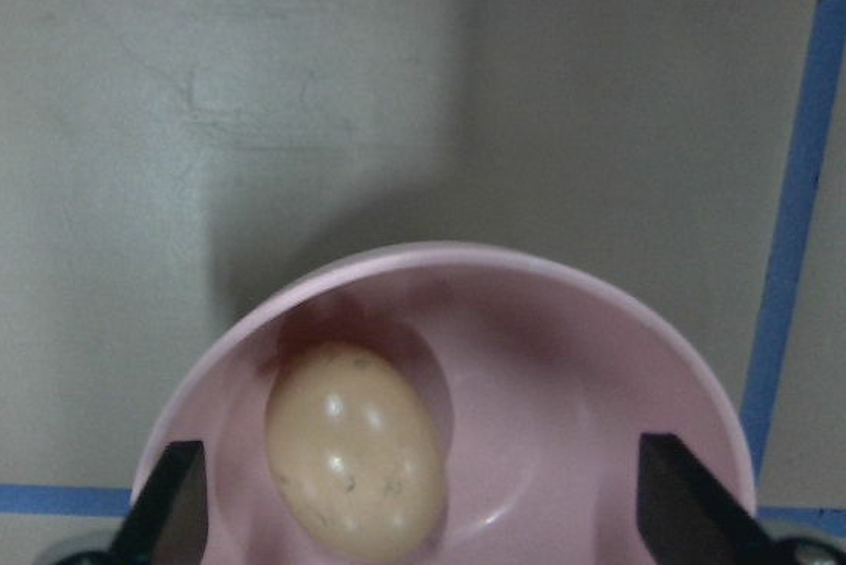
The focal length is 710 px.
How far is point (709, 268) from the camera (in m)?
0.199
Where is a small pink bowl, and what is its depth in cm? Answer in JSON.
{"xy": [542, 369], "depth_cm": 19.1}
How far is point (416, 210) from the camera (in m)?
0.193
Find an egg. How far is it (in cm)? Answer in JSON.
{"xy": [351, 435], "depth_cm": 16.8}
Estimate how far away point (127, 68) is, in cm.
18.3
